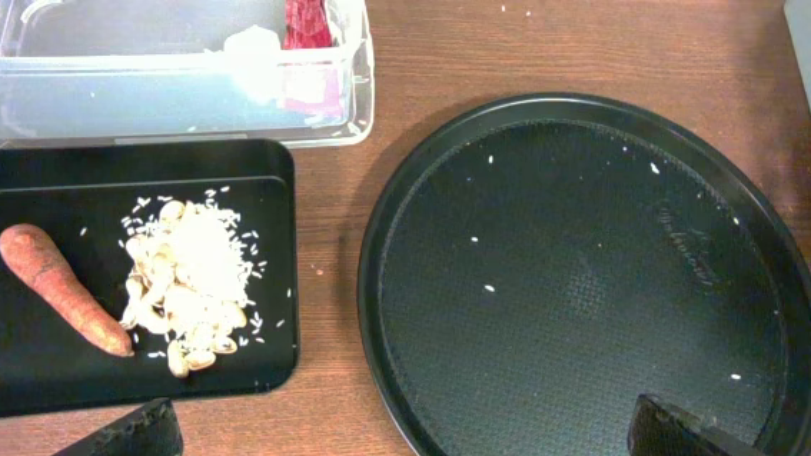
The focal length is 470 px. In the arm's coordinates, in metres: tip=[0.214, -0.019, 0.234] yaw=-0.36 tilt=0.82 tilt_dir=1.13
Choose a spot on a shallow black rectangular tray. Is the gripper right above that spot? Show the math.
Shallow black rectangular tray: at (27, 369)
Going straight down, the gripper lands at: (377, 431)
Error right in the picture ≈ -0.242 m
Error up in the picture ≈ 0.037 m
Picture right, in the arm's axes = (cos(yaw), sin(yaw)) = (cos(-0.36), sin(-0.36)) = (0.936, -0.352)
Picture up, in the arm's axes = (-sin(yaw), cos(yaw)) = (0.352, 0.936)
Move = error right * picture right + error up * picture up = -0.242 * (0.936, -0.352) + 0.037 * (0.352, 0.936) = (-0.213, 0.120) m
Target = tip + move = (0.214, -0.019) + (-0.213, 0.120) = (0.001, 0.101) m
Distance to move = sqrt((-0.213)^2 + 0.120^2) = 0.244 m
Lined up (within 0.02 m)? 0.244 >= 0.02, so no
